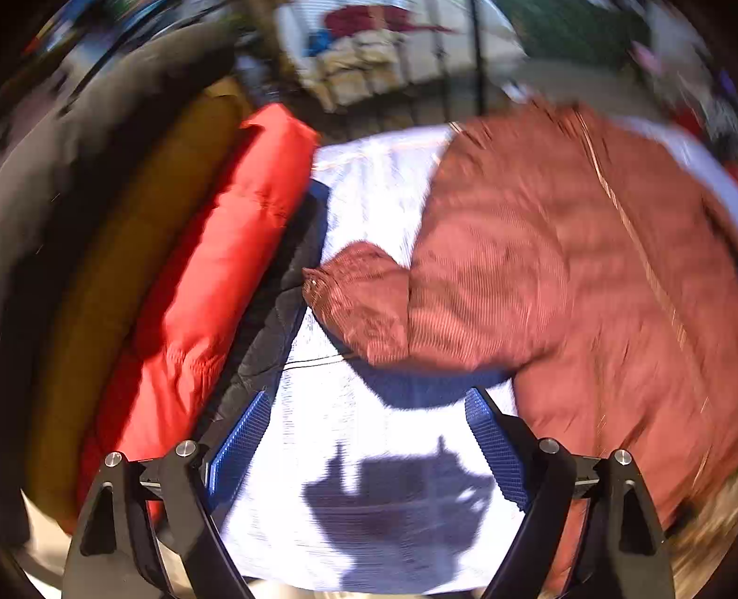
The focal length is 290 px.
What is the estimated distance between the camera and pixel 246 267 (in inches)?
8.44

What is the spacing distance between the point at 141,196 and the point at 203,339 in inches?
4.64

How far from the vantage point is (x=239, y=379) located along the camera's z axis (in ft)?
0.741

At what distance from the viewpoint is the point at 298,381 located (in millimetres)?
269

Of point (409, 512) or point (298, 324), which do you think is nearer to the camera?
point (409, 512)

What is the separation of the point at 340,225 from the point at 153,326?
9.61 inches

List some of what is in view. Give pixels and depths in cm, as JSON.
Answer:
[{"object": "bright red padded garment", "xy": [219, 277], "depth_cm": 19.7}, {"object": "dark red puffer jacket", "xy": [556, 277], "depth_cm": 21.1}, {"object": "pale checked cloth", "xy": [369, 416], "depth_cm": 23.8}]

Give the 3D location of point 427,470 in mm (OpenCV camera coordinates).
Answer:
(49, 142, 205)

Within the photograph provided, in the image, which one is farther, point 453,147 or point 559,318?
point 453,147

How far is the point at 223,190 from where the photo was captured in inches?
8.19

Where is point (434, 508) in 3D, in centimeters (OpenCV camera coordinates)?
(5.5, 17.3, 18.8)

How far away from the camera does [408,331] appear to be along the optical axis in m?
0.176

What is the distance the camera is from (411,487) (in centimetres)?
20.1

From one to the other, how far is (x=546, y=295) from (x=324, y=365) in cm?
21.3

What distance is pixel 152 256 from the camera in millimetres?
169

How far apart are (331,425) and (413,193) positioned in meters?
0.282

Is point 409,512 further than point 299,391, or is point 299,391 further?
point 299,391

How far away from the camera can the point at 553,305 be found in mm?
204
